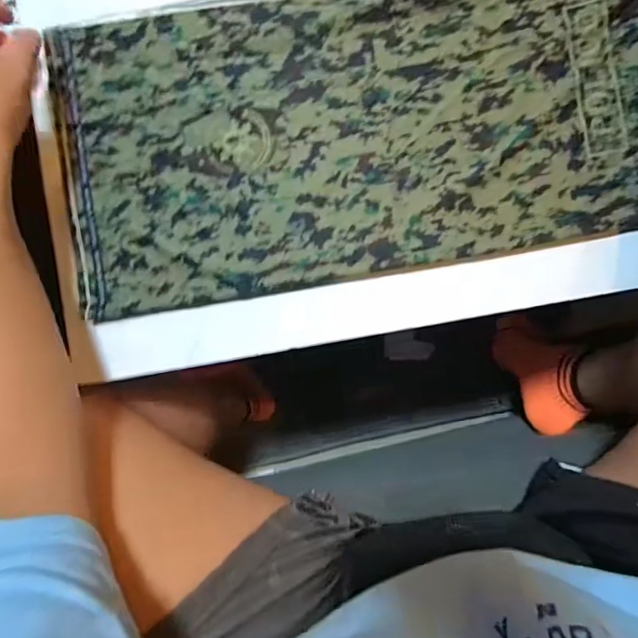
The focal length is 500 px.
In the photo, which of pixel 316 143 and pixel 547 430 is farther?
pixel 547 430

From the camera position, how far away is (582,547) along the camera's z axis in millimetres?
366

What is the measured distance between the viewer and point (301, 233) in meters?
0.403

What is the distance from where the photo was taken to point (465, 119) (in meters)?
0.402

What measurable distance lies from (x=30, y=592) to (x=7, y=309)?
16.1 centimetres

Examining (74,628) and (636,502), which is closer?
(74,628)

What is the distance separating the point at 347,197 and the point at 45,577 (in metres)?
0.319

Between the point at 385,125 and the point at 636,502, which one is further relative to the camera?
the point at 385,125

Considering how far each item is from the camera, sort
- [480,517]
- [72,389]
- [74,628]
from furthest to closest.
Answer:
[480,517], [72,389], [74,628]

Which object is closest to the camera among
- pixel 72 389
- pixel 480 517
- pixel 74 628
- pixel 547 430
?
pixel 74 628

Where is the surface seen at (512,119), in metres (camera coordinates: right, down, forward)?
(0.158, -0.164, 0.401)

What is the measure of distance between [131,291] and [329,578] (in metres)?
0.273

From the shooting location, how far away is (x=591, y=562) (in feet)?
1.184

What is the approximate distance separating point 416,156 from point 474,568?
0.301 metres

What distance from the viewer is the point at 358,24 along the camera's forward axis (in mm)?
401

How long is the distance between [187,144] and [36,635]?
339 millimetres

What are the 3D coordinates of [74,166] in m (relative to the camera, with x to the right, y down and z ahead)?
(-0.204, -0.129, 0.409)

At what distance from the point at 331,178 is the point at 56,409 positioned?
26.4 centimetres

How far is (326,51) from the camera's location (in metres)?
0.404

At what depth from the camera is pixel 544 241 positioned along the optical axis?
0.389m

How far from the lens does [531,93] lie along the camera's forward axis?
401 mm

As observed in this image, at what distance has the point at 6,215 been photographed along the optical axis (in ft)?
1.029

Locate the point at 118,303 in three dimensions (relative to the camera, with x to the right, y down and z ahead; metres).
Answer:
(-0.162, -0.014, 0.400)
